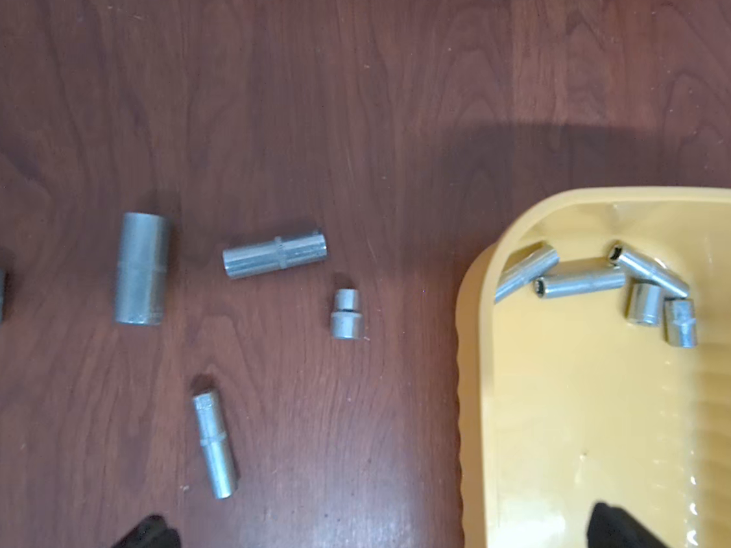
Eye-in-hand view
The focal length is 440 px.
[request] How far in front of the tool tip does the long socket seen at 213,440 sit along the gripper's axis, ignoring sideways offset?
[reply] approx. 8.4 centimetres
[request] Which way is the long socket seen at 213,440 from the gripper, left or right?
[reply] left
[request] Tell me the gap between the fingertips and the slim socket seen at 633,261.
[reply] approx. 20.2 centimetres
